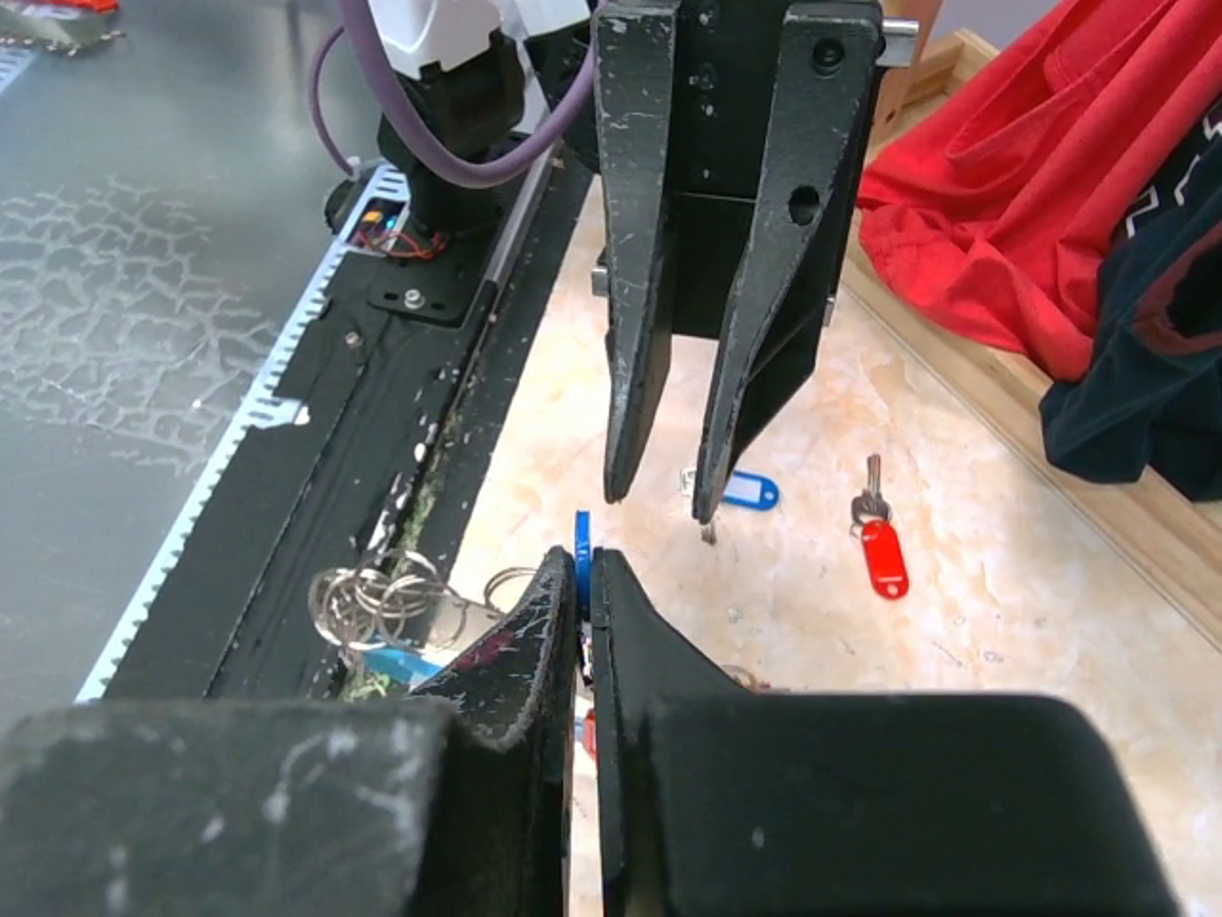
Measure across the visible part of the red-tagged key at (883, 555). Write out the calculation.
Real span ≈ 4.7 cm
Edge pixels: (874, 520), (894, 598)
Span in the image = √((894 − 874)² + (598 − 520)²) = 81 px
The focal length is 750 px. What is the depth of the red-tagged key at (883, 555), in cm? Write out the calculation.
Depth = focal length × real span / span in the image = 750 × 4.7 / 81 = 43.5 cm
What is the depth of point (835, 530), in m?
0.452
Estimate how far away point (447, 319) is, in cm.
51.5
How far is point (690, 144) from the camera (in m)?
0.202
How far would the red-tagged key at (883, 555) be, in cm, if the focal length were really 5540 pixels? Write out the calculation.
Depth = focal length × real span / span in the image = 5540 × 4.7 / 81 = 321.5 cm
